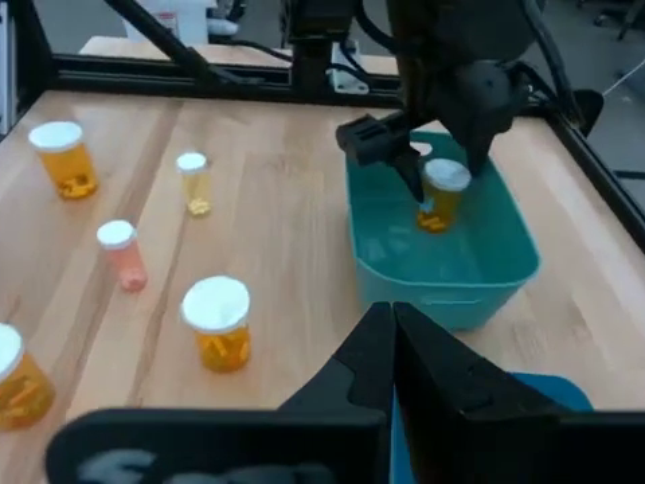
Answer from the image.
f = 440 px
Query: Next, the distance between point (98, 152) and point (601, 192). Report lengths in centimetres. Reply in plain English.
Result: ~60.8 centimeters
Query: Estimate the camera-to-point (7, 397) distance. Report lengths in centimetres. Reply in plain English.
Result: I'd estimate 27.4 centimeters.
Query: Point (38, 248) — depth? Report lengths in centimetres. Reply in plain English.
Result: I'd say 40.8 centimeters.
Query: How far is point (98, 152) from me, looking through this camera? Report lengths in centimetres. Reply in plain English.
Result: Around 51.5 centimeters.
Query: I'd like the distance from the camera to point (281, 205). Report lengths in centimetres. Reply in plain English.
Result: Estimated at 47.1 centimeters.
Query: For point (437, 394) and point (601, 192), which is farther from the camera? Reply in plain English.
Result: Point (601, 192) is the more distant one.
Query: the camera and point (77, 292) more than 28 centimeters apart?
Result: yes
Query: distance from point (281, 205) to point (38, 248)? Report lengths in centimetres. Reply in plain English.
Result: Estimated: 22.9 centimeters.
